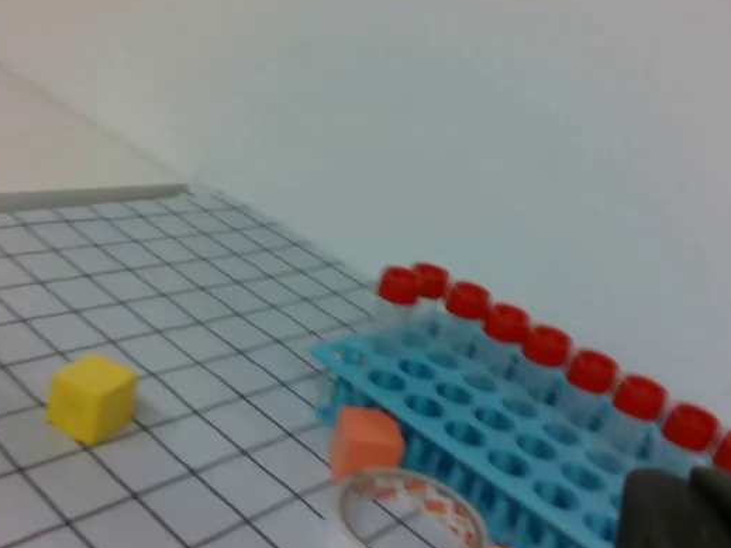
So how far away from us is the rack located at (457, 424) in this picture? Answer in a sentence.

From where the picture was taken, the rack located at (457, 424) is about 43.5 centimetres away.

Tell me the distance from the viewpoint to the surface at (228, 500). Answer in a sentence.

The camera depth at the surface at (228, 500) is 40.0 centimetres.

What's the distance from my viewpoint to the surface at (403, 507)? Answer in a sentence.

From the lens, the surface at (403, 507) is about 42.2 centimetres away.

The surface at (595, 538) or the surface at (207, 379): which one is nearer the camera? Answer in a sentence.

Comparing the surface at (595, 538) with the surface at (207, 379), the nearer to the camera is the surface at (595, 538).

